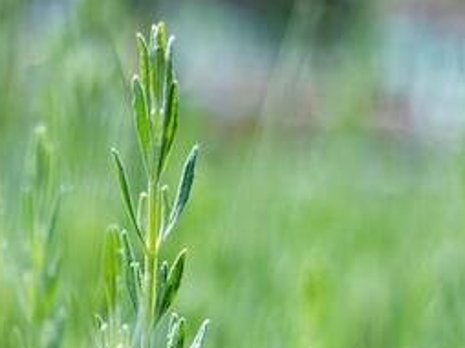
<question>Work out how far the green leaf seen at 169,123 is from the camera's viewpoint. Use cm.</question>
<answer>roughly 61.2 centimetres</answer>
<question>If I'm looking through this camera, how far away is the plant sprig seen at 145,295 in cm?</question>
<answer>roughly 61.3 centimetres</answer>
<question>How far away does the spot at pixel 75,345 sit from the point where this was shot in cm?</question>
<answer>roughly 79.7 centimetres</answer>
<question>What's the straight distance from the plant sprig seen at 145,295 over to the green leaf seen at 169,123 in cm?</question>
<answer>roughly 5.2 centimetres</answer>
